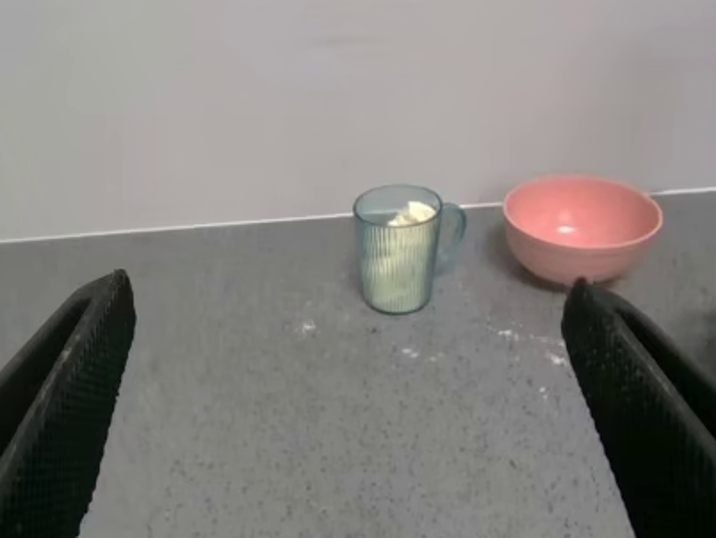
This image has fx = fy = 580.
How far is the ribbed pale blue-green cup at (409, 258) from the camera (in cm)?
58.0
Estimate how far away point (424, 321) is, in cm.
57.5
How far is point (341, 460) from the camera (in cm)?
45.6
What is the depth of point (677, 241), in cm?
63.1
